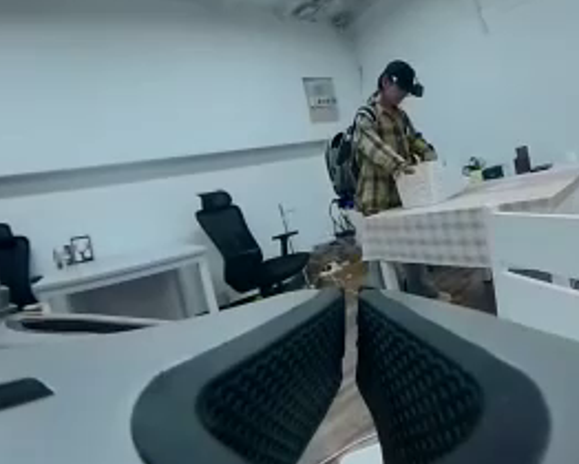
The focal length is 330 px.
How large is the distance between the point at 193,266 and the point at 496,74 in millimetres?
3300

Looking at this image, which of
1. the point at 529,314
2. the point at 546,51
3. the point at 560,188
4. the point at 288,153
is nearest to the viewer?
the point at 529,314

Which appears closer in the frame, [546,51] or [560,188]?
[560,188]

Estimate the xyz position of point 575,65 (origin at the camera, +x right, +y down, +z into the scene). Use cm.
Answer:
(230.5, -120.2, 180.9)

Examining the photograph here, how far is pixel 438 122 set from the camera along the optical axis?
316.4 centimetres

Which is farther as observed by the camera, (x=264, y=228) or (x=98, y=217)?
(x=264, y=228)

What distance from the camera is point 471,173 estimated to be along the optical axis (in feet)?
6.42

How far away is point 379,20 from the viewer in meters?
3.33

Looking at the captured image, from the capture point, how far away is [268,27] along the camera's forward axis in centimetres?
319.7

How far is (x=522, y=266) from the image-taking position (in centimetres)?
53.6

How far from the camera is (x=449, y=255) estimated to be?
134.6 cm

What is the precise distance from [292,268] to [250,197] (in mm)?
1001

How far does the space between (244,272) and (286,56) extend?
2.34m

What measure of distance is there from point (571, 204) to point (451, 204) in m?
1.83

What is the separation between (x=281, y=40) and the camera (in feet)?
10.78

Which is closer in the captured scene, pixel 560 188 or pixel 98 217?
pixel 560 188

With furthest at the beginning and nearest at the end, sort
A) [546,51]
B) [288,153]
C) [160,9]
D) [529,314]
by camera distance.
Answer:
[288,153] > [160,9] > [546,51] > [529,314]

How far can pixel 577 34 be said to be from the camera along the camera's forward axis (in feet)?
5.53

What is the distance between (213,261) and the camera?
3160 mm

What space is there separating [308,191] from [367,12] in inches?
94.00

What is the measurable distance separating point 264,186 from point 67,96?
1933mm

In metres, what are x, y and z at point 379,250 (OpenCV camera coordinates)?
(0.463, 0.111, 1.749)

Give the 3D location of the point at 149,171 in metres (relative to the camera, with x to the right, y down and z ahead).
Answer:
(-1.218, -0.469, 2.825)
